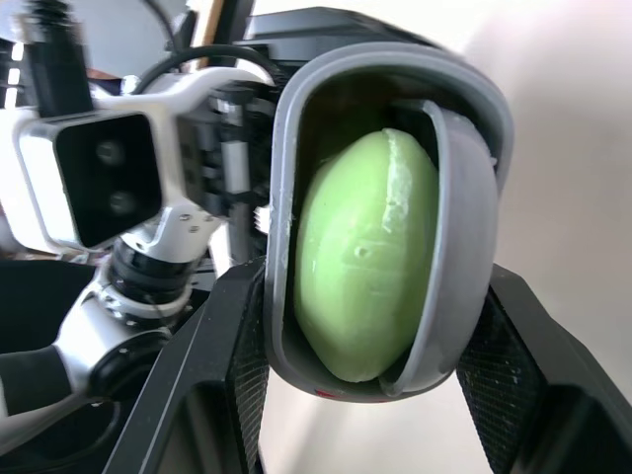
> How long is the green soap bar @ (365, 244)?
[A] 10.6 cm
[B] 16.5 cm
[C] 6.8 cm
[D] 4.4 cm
[D]
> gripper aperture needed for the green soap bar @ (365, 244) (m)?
0.023 m.
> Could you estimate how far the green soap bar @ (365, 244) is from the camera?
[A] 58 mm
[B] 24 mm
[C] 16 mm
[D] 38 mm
[A]
